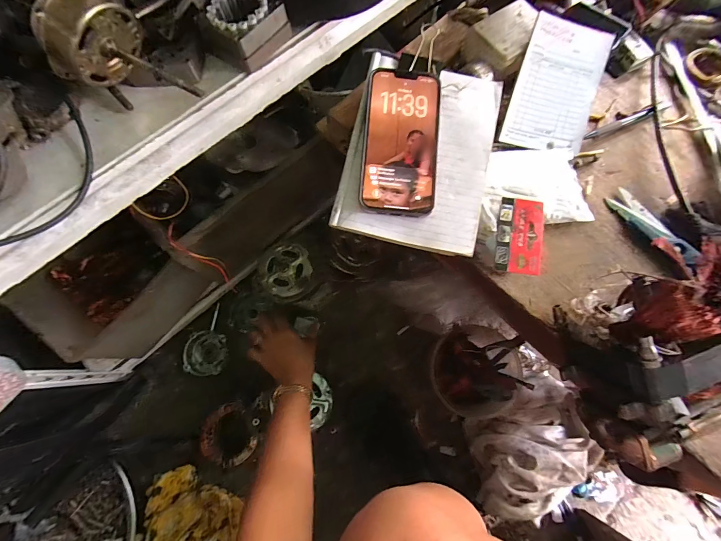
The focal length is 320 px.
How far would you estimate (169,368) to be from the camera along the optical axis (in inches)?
26.01

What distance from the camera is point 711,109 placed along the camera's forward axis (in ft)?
1.386

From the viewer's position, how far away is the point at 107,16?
0.854 feet

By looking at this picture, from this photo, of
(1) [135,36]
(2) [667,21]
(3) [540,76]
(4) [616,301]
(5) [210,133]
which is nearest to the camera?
(1) [135,36]

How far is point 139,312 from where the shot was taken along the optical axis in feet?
1.705

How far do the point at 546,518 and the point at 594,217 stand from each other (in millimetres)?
546

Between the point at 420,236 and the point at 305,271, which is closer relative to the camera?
the point at 420,236

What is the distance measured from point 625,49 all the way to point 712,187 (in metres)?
0.215

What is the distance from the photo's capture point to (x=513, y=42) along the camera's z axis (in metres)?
0.392

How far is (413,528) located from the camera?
0.606ft

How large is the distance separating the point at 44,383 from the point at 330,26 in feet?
2.068

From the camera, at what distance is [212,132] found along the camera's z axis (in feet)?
1.181

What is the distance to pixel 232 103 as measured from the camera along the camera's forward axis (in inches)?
13.72

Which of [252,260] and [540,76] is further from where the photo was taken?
[252,260]

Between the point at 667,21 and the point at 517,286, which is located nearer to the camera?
the point at 517,286

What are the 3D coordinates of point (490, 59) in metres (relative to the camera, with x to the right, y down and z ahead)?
(0.161, -0.260, 0.399)

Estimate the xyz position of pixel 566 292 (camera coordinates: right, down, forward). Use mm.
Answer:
(233, 25, 366)

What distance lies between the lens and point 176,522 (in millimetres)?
540

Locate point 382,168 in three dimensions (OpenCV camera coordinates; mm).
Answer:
(24, -108, 341)

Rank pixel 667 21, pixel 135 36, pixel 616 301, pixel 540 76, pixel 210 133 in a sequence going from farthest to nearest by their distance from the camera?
pixel 667 21 → pixel 540 76 → pixel 210 133 → pixel 616 301 → pixel 135 36

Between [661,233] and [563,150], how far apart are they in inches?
5.71

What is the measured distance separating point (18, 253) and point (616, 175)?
65.9 centimetres

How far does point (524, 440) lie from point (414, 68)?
22.05 inches
